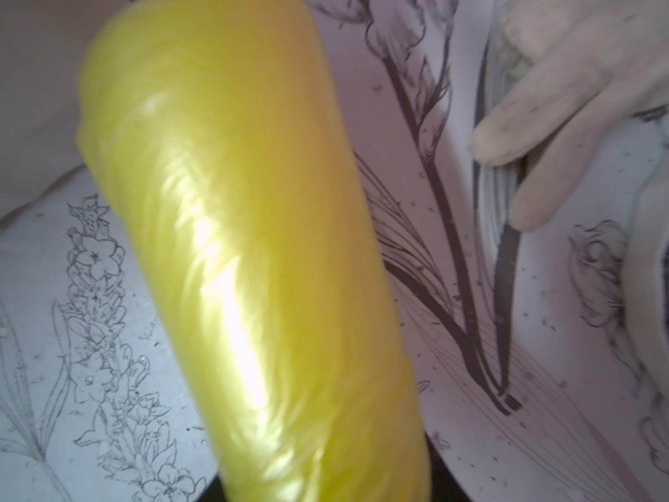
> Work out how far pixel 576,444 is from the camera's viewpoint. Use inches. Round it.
Approximately 6 in.
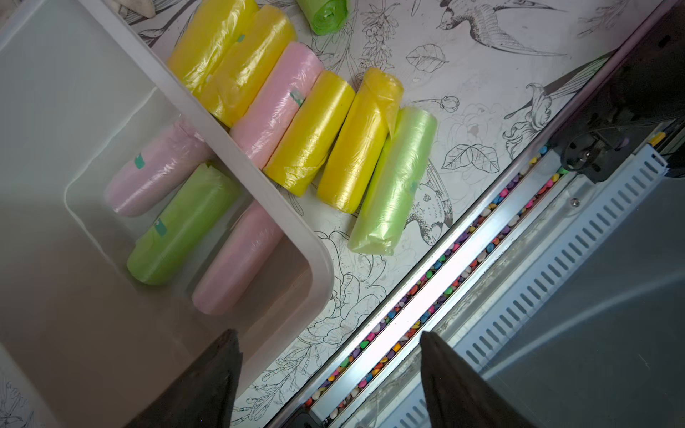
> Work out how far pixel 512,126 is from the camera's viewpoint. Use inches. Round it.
Approximately 11 in.
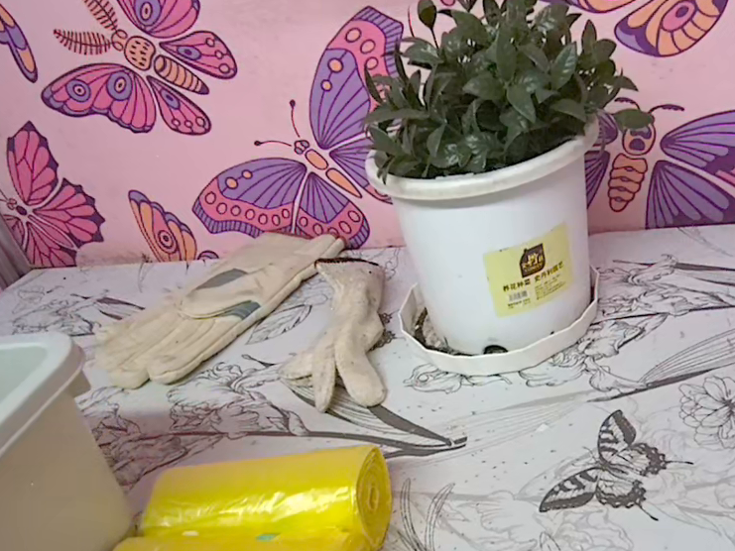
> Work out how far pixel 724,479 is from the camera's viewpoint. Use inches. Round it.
Approximately 13 in.
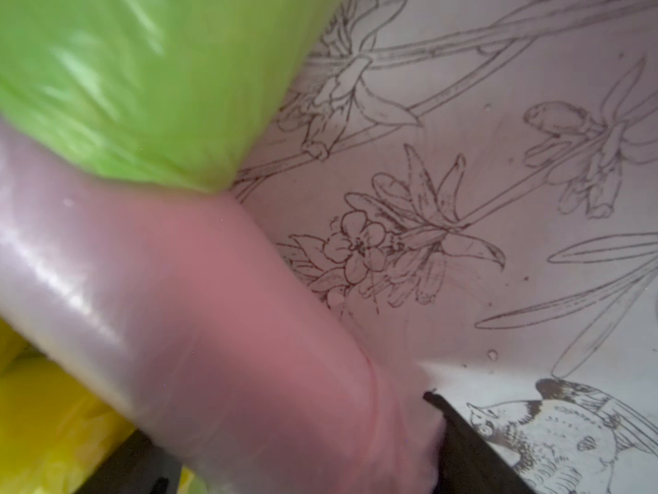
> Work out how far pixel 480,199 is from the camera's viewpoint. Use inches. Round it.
Approximately 4 in.
